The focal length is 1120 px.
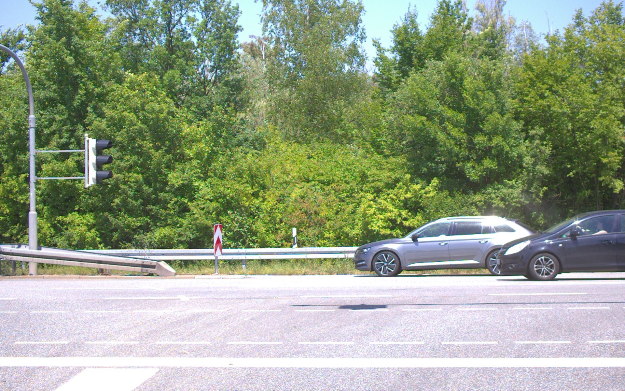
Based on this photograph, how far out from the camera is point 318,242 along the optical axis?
3376 centimetres

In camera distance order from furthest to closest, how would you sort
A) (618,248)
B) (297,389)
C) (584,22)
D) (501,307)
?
(584,22) → (618,248) → (501,307) → (297,389)

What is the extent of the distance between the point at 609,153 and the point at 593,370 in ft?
81.0

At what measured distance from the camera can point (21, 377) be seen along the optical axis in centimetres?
889

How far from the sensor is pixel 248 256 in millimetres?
32702

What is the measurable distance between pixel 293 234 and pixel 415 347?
78.2 ft

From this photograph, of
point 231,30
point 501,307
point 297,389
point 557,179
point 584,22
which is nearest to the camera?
point 297,389

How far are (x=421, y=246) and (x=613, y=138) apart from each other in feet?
26.7

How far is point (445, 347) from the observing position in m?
10.5

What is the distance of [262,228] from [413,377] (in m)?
26.2

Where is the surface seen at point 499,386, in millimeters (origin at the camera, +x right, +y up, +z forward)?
(1415, -1443, 8336)

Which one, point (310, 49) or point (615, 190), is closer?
point (615, 190)

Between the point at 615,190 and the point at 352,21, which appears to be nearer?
the point at 615,190

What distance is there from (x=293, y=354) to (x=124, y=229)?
91.3ft

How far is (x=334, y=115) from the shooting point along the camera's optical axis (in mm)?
45692

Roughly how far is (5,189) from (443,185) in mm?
14643

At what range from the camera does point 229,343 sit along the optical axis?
35.6 feet

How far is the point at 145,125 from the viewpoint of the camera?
35.3m

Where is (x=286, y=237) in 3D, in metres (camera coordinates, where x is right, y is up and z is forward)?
(-0.74, -1.40, 34.44)

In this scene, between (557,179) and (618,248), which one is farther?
(557,179)

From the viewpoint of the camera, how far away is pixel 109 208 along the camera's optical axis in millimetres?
37718

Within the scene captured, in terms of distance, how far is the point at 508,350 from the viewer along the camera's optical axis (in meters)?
10.2

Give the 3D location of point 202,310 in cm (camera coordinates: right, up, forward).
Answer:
(-141, -154, 1459)
